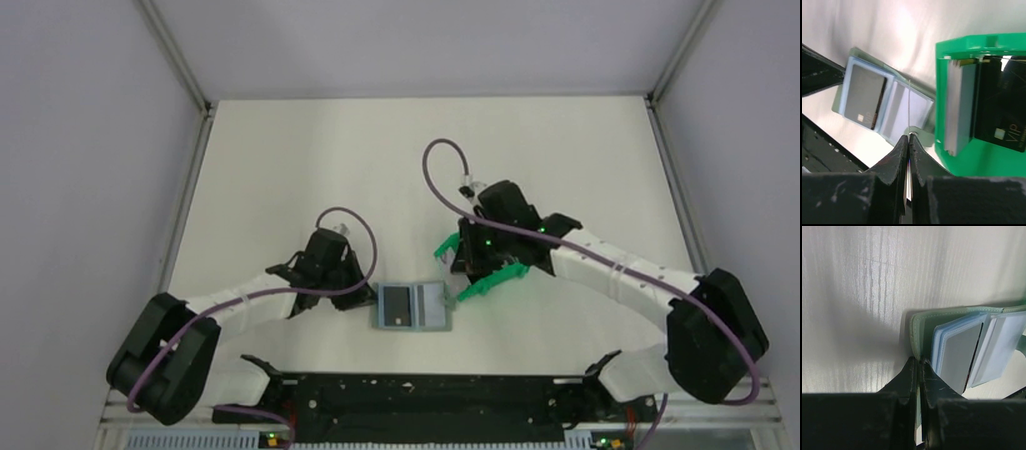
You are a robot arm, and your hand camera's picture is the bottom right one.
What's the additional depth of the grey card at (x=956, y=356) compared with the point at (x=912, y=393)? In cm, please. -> 7.6 centimetres
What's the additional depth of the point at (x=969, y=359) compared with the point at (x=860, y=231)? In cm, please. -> 8.0 centimetres
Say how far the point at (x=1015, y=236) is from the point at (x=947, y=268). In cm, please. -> 7.3 centimetres
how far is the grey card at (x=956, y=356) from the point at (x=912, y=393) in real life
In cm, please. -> 8.4 centimetres
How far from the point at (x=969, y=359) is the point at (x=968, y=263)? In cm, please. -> 8.4 centimetres
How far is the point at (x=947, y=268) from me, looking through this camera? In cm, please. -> 12.9 centimetres
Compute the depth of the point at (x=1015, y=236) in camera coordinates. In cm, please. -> 15.0 centimetres
